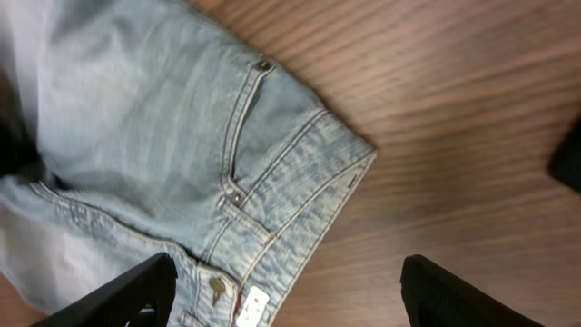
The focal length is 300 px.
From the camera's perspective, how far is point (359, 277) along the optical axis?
228mm

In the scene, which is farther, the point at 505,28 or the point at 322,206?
the point at 322,206

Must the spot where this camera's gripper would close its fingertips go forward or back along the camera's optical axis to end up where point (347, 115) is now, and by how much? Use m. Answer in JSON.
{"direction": "forward", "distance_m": 0.113}

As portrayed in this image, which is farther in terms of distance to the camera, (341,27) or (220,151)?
(220,151)

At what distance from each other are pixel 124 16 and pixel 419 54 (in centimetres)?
23.8

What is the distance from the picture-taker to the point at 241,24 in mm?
222

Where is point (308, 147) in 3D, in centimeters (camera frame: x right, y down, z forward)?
(1.5, -1.1, 21.4)

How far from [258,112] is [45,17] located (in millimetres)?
236

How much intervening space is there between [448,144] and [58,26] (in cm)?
34.9

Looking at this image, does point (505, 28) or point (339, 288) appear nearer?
point (505, 28)

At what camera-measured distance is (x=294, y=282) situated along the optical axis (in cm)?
24.4

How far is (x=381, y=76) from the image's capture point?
19.5 centimetres

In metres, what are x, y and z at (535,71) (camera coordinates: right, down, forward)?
(0.140, -0.052, 0.165)

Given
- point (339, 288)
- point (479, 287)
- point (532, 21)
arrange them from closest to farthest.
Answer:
point (532, 21) < point (479, 287) < point (339, 288)

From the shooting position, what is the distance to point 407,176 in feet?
0.66

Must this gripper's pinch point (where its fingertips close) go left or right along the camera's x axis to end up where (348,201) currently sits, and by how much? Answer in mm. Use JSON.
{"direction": "right", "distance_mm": 45}

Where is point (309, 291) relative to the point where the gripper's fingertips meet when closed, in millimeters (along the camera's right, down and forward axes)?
(18, 73, 151)

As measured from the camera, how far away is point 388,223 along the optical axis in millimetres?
211

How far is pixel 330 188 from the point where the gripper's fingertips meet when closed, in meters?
0.13

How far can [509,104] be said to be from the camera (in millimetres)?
173

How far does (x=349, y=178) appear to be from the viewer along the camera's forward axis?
0.21 m

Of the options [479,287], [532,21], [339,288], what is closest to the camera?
[532,21]

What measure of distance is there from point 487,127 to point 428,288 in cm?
14.4

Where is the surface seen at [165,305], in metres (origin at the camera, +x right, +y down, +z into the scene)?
(-0.038, 0.044, 0.090)

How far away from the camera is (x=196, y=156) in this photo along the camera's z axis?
25.1cm

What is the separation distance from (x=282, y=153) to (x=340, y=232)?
0.07 m

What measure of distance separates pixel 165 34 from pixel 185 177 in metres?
0.12
